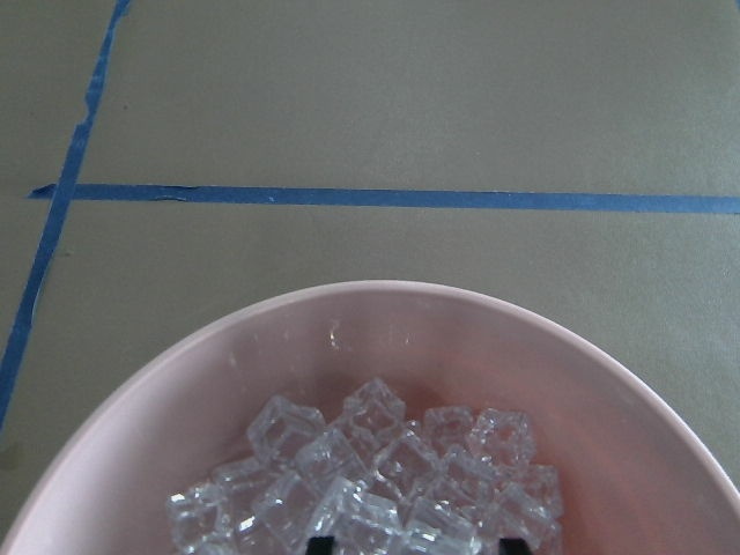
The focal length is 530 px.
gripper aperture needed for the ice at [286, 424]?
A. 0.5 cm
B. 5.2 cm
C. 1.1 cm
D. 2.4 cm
D. 2.4 cm
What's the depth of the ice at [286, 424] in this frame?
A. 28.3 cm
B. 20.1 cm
B. 20.1 cm
